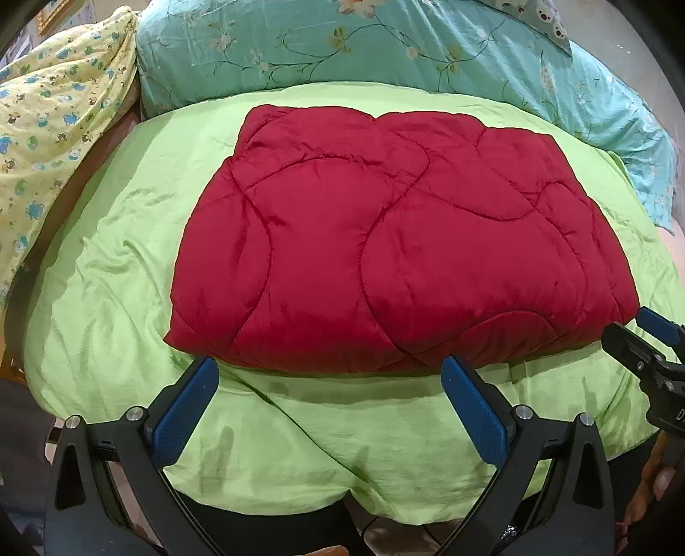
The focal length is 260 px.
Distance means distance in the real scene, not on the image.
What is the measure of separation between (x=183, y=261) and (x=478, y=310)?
205 millimetres

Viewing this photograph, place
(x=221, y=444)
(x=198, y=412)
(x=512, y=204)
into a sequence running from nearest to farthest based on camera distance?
1. (x=198, y=412)
2. (x=221, y=444)
3. (x=512, y=204)

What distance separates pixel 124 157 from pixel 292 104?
0.397m

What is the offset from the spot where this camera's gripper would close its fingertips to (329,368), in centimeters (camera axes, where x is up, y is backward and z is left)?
(-2.6, -4.2, 0.0)

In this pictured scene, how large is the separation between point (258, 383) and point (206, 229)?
130mm

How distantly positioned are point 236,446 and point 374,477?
0.115 metres

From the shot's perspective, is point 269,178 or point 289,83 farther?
point 289,83

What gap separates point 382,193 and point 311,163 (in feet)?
0.224

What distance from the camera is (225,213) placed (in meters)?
0.191

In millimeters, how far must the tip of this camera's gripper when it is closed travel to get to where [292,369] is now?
60

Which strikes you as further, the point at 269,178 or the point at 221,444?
the point at 269,178

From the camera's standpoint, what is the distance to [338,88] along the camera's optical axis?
45.6 centimetres

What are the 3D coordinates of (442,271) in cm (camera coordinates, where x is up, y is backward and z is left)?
(0.5, -15.2, -6.9)

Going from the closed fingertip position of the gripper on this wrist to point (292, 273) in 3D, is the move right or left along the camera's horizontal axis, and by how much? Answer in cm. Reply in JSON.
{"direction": "left", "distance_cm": 2.3}

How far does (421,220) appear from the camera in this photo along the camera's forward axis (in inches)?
6.73

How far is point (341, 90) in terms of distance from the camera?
0.453m

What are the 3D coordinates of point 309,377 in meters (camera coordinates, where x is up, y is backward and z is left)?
(-0.079, -0.204, 0.017)

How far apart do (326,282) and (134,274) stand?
0.266m

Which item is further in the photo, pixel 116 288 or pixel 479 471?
pixel 116 288

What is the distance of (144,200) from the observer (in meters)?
0.340

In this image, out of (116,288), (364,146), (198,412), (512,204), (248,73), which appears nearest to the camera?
(198,412)

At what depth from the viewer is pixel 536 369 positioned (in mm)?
188

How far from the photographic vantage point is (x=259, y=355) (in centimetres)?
16.7

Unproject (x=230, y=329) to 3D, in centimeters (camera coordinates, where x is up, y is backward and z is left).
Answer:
(-3.1, -15.9, 6.4)

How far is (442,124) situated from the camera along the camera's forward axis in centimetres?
24.5

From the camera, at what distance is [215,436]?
0.158 m

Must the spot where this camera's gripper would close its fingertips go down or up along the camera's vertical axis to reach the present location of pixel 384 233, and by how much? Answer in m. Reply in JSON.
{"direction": "up", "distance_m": 0.065}
